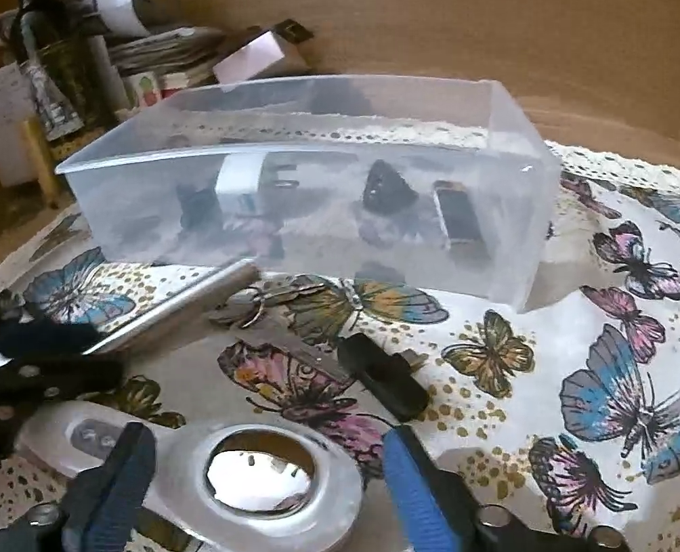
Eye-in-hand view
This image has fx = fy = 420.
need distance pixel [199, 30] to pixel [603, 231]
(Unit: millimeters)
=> Best guess: 375 mm.
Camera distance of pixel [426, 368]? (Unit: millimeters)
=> The camera is 168 mm from pixel [426, 368].
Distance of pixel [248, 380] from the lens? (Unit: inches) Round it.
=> Looks like 7 in.
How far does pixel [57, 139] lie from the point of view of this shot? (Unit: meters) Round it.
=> Estimated at 0.32 m.
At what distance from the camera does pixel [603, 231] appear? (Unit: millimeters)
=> Maybe 246 mm.
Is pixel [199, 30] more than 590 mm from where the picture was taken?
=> no
